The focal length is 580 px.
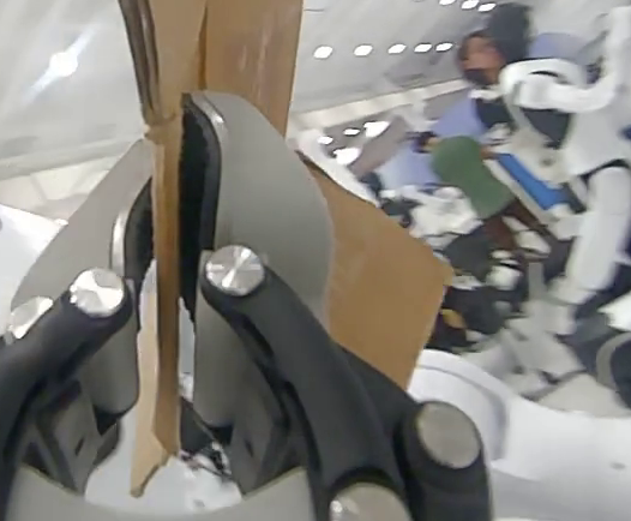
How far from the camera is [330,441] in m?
0.075

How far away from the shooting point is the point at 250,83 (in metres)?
0.136

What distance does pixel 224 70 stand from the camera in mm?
126

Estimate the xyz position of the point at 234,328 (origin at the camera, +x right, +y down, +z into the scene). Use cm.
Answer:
(-1.1, 0.9, 8.6)

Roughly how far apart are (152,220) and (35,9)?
18.148ft

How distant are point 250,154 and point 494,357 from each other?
423.2cm

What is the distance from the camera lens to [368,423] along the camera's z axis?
3.06 inches

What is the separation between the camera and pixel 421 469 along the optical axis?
0.078 meters

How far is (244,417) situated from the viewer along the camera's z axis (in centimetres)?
9.1

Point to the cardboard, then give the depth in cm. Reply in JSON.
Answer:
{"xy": [208, 5], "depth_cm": 11.4}

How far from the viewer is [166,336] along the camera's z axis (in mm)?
114

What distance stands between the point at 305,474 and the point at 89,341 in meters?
0.032

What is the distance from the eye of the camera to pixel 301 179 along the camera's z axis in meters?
0.104

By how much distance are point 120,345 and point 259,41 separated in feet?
0.267

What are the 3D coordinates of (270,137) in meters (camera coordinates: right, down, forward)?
(-0.007, -0.022, 0.106)
